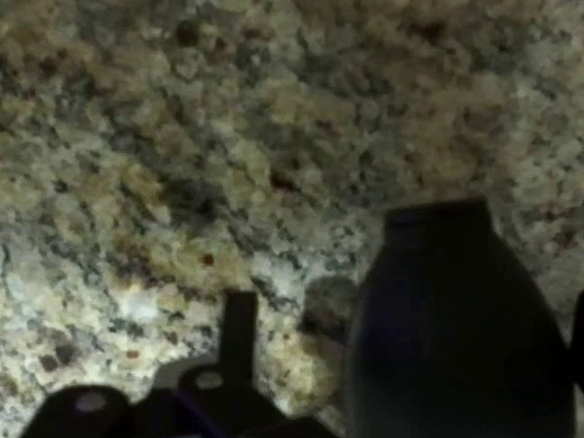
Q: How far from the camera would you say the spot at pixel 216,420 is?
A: Roughly 0.11 m from the viewpoint.
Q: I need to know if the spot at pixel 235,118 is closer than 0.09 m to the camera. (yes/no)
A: no
